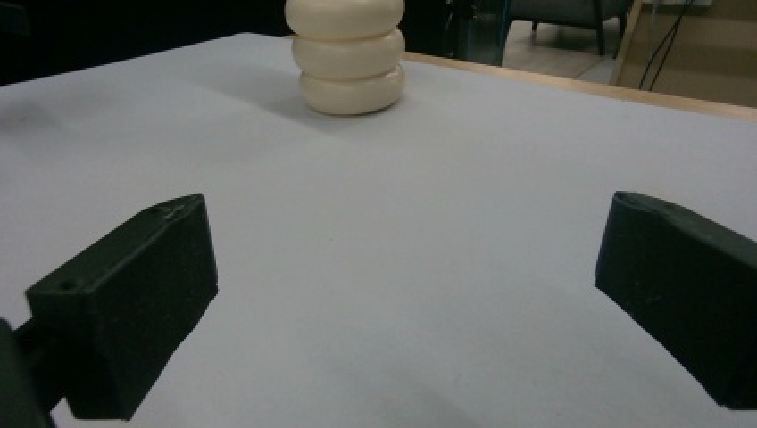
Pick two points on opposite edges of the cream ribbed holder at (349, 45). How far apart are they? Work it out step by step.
True size: about 9.2 cm
Opposite edges: (295, 57), (400, 57)
Size in pixels = 400 - 295 = 105 px
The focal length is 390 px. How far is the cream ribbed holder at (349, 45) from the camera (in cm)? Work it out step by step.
Depth = focal length * true size / size in pixels = 390 * 9.2 / 105 = 34.2 cm
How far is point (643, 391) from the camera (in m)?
0.138
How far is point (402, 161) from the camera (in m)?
0.284
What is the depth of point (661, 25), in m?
1.174
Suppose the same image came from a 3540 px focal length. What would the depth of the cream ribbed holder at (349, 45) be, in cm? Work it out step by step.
Depth = focal length * true size / size in pixels = 3540 * 9.2 / 105 = 310.2 cm
